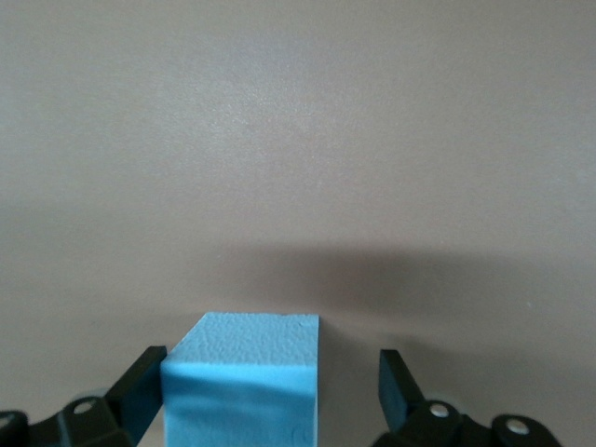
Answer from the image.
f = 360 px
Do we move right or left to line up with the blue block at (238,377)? Hmm, left.
